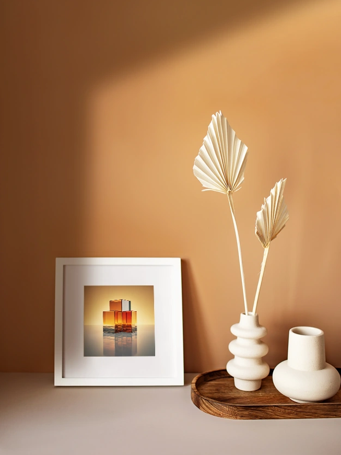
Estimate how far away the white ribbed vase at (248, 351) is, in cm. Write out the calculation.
Edge pixels: (243, 313), (247, 390)
Physical size ≈ 17.8 cm
Size in the image = √((247 − 243)² + (390 − 313)²) = 77 px
Focal length ≈ 440 px
Depth = focal length × physical size ÷ size in the image = 440 × 17.8 ÷ 77 = 101.7 cm
